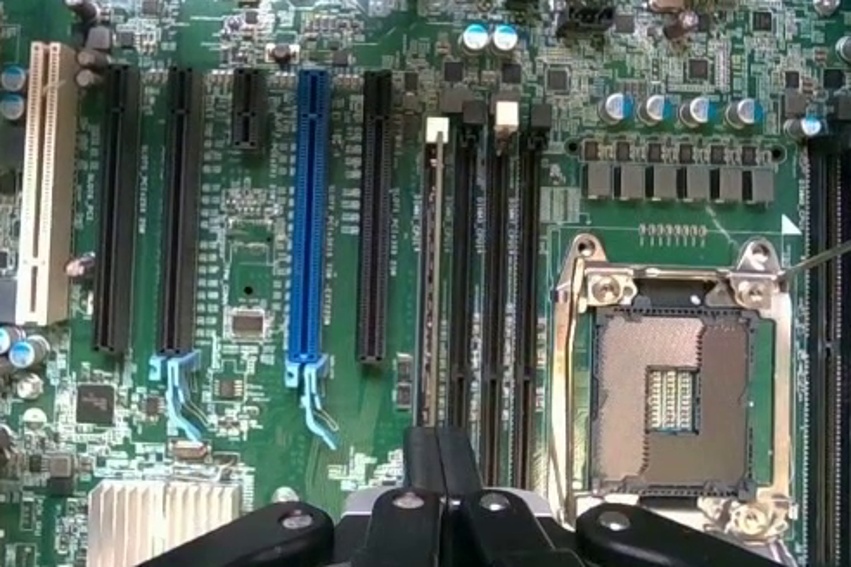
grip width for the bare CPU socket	4.9 centimeters
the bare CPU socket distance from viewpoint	21.5 centimeters
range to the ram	21.6 centimeters
